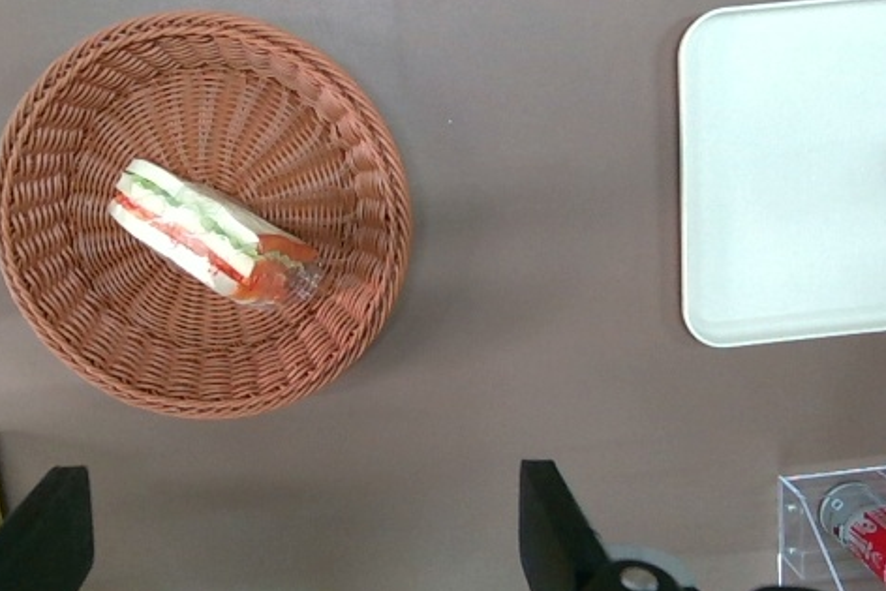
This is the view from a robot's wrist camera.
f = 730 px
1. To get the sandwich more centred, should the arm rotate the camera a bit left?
yes
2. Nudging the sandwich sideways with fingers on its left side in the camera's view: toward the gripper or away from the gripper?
toward the gripper
